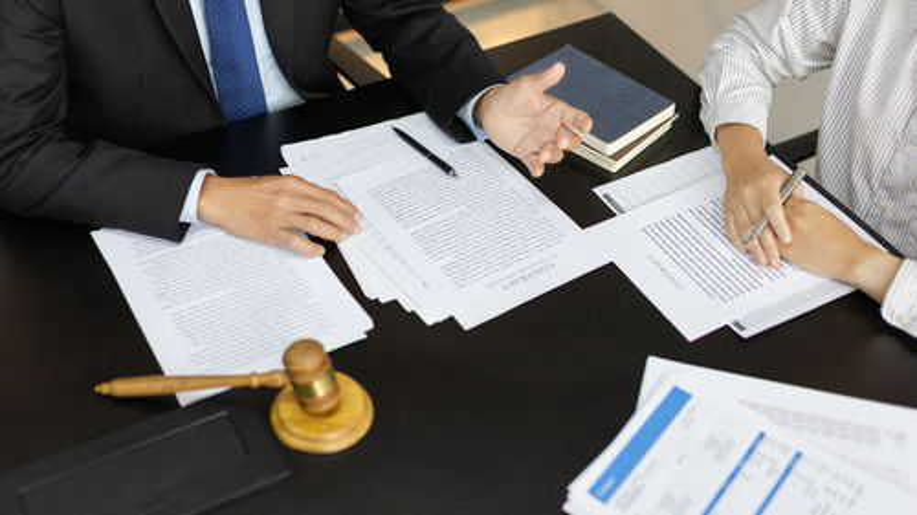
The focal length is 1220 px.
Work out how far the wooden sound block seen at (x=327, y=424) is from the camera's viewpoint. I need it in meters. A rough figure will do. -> 1.07 meters
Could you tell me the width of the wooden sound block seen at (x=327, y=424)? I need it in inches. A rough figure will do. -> 3 inches
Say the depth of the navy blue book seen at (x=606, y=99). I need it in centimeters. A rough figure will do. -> 141 centimeters
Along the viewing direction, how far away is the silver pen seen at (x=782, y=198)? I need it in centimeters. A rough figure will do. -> 127 centimeters
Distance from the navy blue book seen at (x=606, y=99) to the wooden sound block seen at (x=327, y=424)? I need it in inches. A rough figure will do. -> 22 inches
